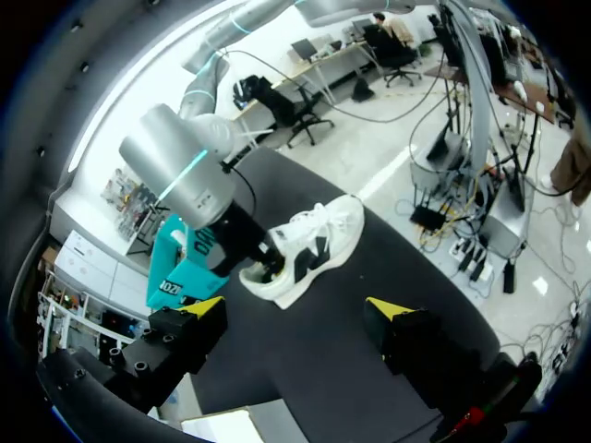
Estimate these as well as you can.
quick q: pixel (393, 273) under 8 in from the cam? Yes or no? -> No
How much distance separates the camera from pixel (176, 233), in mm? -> Its depth is about 559 mm.
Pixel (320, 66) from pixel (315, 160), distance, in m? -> About 2.386 m apart.
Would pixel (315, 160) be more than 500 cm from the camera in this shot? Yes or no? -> No
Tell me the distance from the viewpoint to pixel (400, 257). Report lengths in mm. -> Roughly 327 mm from the viewpoint.
